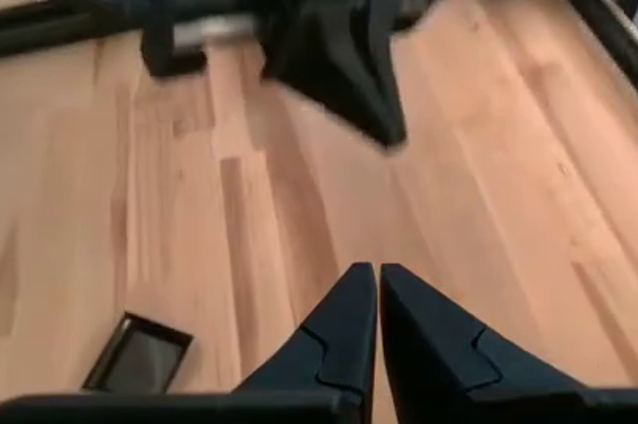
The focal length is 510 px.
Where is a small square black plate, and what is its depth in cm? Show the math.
Pixel: (142, 356)
Endpoints: (106, 346), (172, 379)
Size in pixels = sqrt((172 - 106)^2 + (379 - 346)^2) = 74 px
True size: about 5.7 cm
Depth = focal length * true size / size in pixels = 510 * 5.7 / 74 = 39.3 cm
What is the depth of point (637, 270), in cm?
38.7
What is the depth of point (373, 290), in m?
0.089
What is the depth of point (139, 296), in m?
0.414
